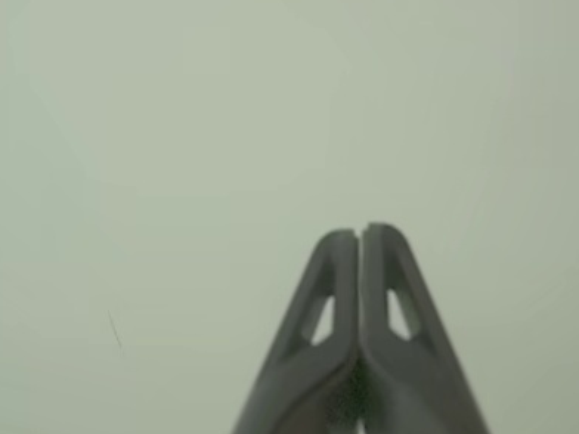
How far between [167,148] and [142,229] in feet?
0.36

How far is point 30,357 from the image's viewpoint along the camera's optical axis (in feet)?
3.19

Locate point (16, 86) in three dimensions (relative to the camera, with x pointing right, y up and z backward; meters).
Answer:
(-0.287, 0.138, -0.802)

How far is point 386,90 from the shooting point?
2.565 feet

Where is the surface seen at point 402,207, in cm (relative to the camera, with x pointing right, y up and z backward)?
(12.9, 1.2, -83.6)

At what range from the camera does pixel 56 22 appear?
30.13 inches

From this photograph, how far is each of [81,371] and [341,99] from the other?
1.651ft

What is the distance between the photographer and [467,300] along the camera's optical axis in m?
0.90

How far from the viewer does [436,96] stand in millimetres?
781

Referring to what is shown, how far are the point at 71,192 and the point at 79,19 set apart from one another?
0.20 metres

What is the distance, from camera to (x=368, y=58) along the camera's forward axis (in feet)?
2.52

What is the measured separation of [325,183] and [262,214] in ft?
0.28

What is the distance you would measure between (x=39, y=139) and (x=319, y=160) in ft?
1.01

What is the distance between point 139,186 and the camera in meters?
0.85

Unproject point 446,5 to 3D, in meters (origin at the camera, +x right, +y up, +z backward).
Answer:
(0.156, 0.210, -0.737)

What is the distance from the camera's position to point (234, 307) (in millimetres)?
919

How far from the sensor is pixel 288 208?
0.85m
